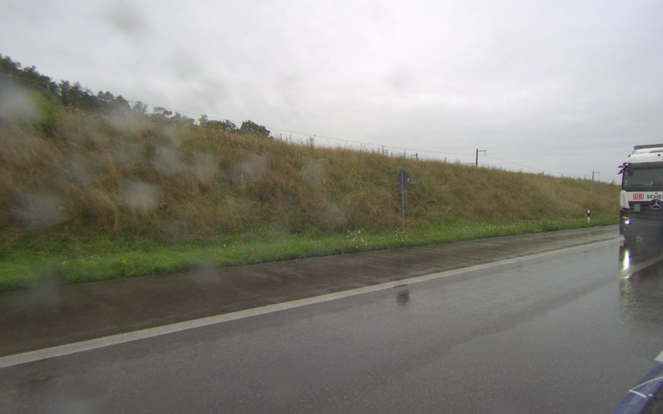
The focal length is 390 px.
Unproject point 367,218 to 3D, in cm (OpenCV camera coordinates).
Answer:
(152, 44, 1628)

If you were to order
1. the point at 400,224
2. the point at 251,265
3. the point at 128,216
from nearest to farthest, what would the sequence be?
the point at 251,265 → the point at 128,216 → the point at 400,224

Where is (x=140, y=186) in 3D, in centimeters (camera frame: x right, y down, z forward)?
(-593, -62, 1203)

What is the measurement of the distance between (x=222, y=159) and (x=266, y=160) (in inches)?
101

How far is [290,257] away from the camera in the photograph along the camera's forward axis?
10.0 metres

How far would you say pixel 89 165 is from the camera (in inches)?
471

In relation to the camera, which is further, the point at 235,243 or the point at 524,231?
the point at 524,231

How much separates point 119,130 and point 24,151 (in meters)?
4.28

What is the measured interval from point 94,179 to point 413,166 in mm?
18762

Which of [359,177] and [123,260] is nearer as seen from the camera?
[123,260]

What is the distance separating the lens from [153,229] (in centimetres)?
1102

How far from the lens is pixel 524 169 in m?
37.4

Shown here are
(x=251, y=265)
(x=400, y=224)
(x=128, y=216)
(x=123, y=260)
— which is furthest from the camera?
(x=400, y=224)

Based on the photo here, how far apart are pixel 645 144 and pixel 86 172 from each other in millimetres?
22356

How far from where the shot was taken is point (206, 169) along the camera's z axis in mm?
14047

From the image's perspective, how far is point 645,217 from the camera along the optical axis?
603 inches

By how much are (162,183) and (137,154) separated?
54.8 inches

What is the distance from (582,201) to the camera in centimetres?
3728

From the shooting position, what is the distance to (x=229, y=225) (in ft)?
41.4

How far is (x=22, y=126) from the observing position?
42.1 feet

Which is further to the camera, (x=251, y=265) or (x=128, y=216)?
(x=128, y=216)

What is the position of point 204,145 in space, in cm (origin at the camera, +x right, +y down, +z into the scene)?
(-500, -232, 1521)

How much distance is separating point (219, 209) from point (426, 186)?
13449 mm
